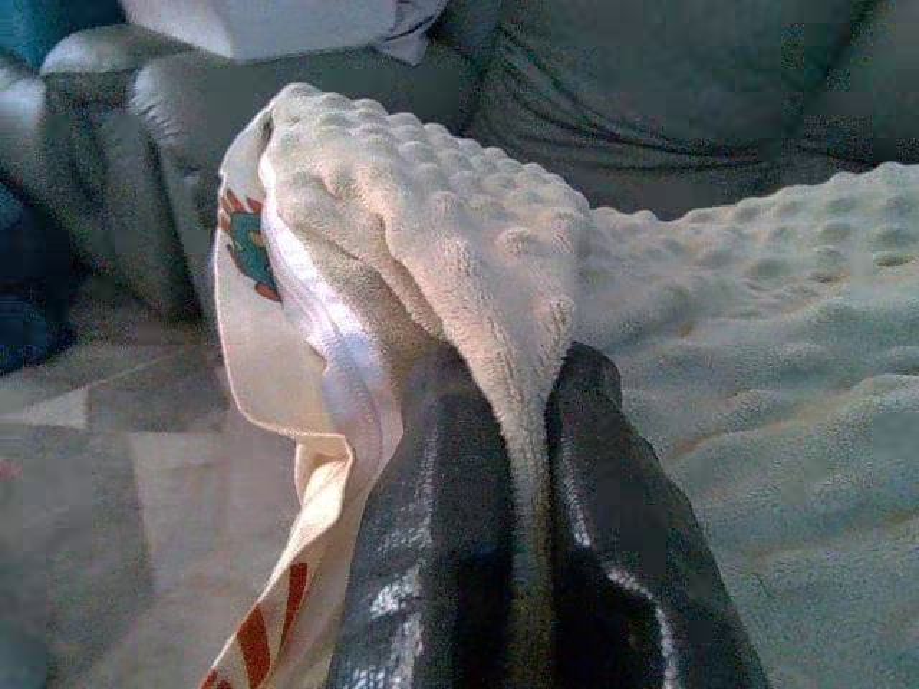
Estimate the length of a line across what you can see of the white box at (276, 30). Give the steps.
Physical span: about 36.5 cm
Edges: (151, 30), (391, 30)
Span in pixels = 391 - 151 = 240 px
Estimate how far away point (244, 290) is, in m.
0.13
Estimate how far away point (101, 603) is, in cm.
82.3
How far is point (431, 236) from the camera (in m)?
0.10
